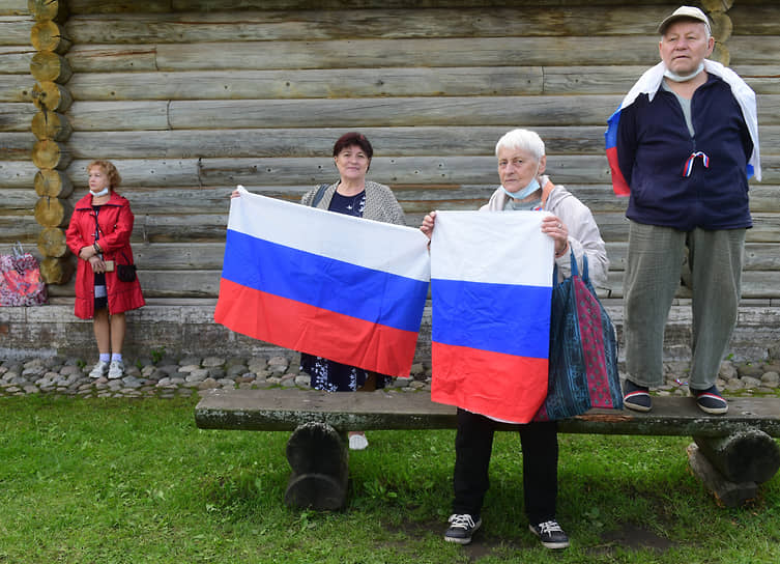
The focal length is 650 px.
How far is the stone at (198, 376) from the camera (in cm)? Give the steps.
Endpoints: (186, 376), (208, 374)
Actual size ≈ 21.1 cm
Size in pixels = √((208 − 186)² + (376 − 374)²) = 22 px
Depth = focal length × actual size ÷ size in pixels = 650 × 21.1 ÷ 22 = 623.4 cm
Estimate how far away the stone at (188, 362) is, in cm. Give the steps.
Endpoints: (177, 363), (200, 361)
Actual size ≈ 23.2 cm
Size in pixels = √((200 − 177)² + (363 − 361)²) = 23 px
Depth = focal length × actual size ÷ size in pixels = 650 × 23.2 ÷ 23 = 655.7 cm
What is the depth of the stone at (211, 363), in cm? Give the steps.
Endpoints: (201, 362), (225, 362)
Actual size ≈ 23.5 cm
Size in pixels = 225 − 201 = 24 px
Depth = focal length × actual size ÷ size in pixels = 650 × 23.5 ÷ 24 = 636.5 cm
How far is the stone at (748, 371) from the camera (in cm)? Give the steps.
Endpoints: (736, 369), (763, 370)
Actual size ≈ 25.8 cm
Size in pixels = √((763 − 736)² + (370 − 369)²) = 27 px
Depth = focal length × actual size ÷ size in pixels = 650 × 25.8 ÷ 27 = 621.1 cm
